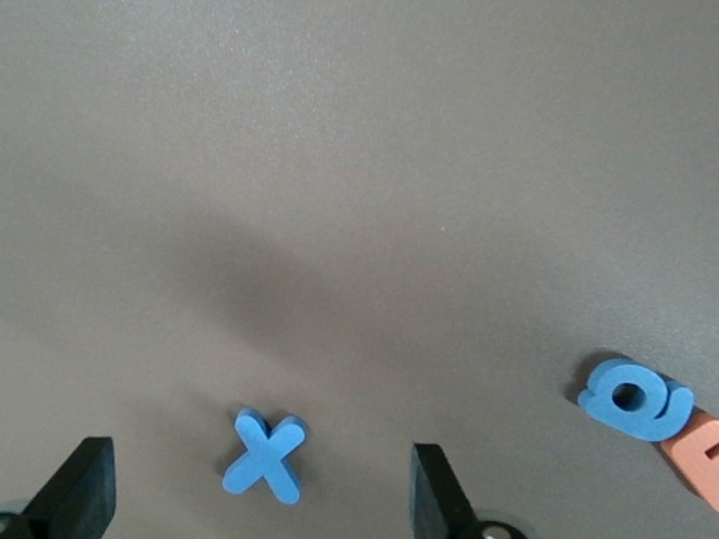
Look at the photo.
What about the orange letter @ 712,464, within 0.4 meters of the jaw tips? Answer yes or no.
yes
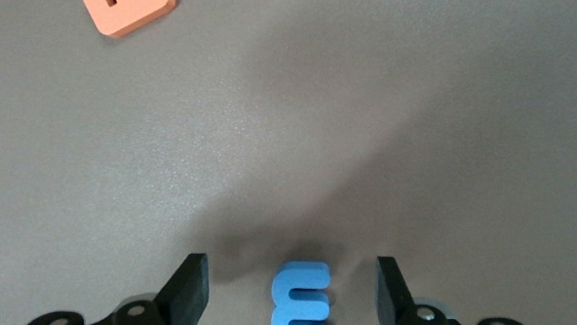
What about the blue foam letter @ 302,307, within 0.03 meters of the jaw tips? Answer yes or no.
yes
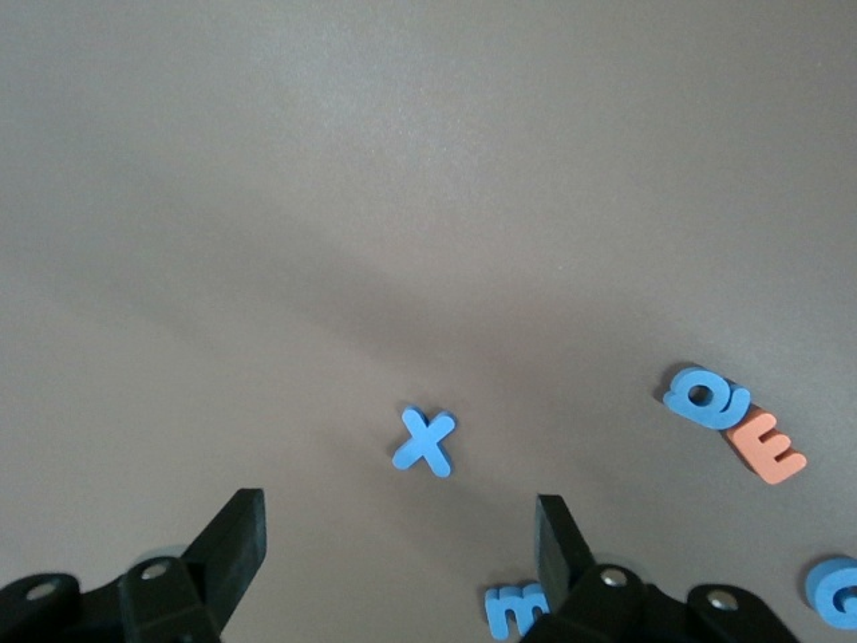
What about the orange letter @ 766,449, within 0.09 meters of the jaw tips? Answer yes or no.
no
